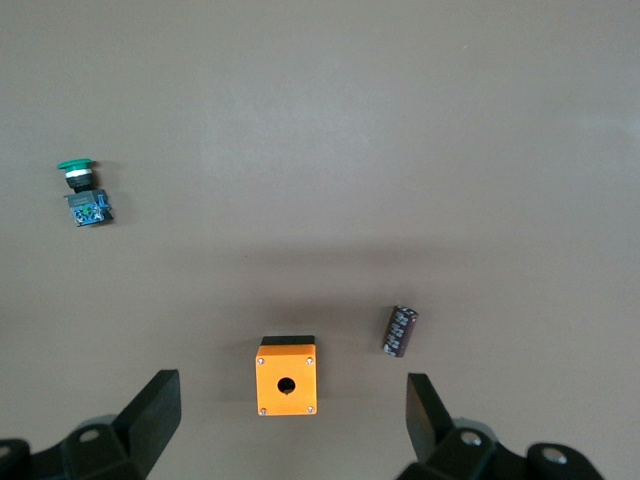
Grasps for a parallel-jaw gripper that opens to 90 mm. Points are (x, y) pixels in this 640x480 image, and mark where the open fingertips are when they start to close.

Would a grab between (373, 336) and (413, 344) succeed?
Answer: Yes

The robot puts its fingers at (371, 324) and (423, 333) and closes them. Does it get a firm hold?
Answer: Yes

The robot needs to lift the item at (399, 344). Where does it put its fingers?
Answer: [[380, 323], [414, 334]]

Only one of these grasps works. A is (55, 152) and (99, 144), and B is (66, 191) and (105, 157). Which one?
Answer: B

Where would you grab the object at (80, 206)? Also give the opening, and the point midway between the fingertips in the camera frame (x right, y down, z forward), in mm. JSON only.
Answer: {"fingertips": [[80, 156], [95, 227]], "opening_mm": 90, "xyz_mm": [-293, -61, 481]}

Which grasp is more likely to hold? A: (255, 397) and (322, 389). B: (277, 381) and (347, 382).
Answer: A

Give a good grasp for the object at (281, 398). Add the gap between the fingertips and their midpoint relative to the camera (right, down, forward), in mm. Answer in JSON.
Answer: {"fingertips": [[252, 374], [323, 373]], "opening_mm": 90, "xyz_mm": [-44, 169, 492]}

